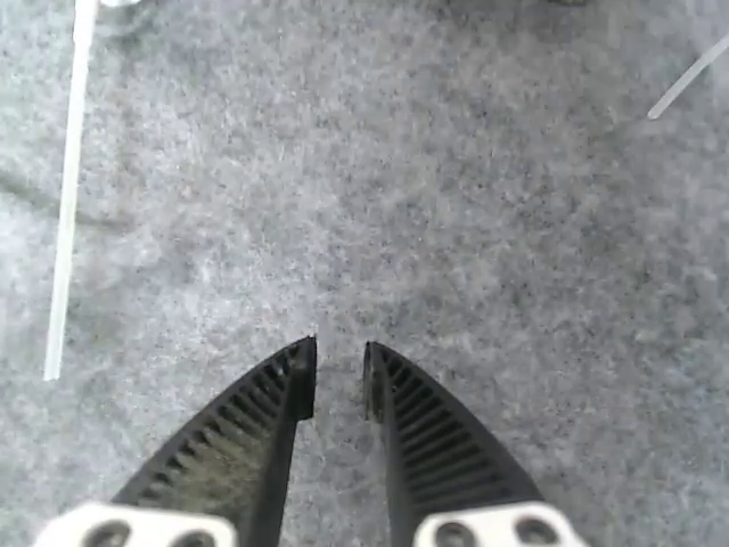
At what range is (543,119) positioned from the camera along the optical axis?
150mm

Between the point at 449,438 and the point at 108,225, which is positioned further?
the point at 108,225

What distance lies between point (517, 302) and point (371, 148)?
6.0 centimetres

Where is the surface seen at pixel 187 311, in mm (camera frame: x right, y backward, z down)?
(-50, -137, 10)

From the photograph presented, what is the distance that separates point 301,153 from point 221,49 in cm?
3.6

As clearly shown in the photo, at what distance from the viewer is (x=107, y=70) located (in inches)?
5.51

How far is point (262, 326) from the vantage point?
0.139 metres

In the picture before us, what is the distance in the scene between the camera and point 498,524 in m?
0.074

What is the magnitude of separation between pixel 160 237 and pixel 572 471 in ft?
0.425

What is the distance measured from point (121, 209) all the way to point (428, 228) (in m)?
0.083

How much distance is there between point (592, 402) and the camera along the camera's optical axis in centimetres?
14.5

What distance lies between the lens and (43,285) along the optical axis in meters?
0.134

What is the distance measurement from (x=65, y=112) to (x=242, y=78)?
0.156ft

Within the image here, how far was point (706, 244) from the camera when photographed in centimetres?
15.2

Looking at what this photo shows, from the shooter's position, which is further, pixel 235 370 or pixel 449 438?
pixel 235 370

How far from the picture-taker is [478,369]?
0.468 feet

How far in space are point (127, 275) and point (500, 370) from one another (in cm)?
10.4

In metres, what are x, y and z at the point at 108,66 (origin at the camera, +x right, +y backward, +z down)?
(-0.072, -0.140, -0.056)

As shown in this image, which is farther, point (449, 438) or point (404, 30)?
point (404, 30)

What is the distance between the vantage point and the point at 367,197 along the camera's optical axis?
0.144 m

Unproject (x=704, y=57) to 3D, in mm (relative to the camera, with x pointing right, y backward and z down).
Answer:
(101, -156, -66)
